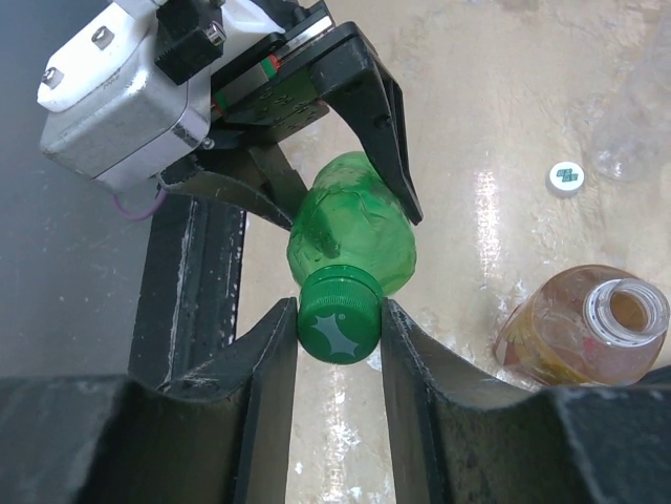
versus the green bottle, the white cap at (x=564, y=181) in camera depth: farther
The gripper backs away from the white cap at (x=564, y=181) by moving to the left.
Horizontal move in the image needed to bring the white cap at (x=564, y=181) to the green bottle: left.
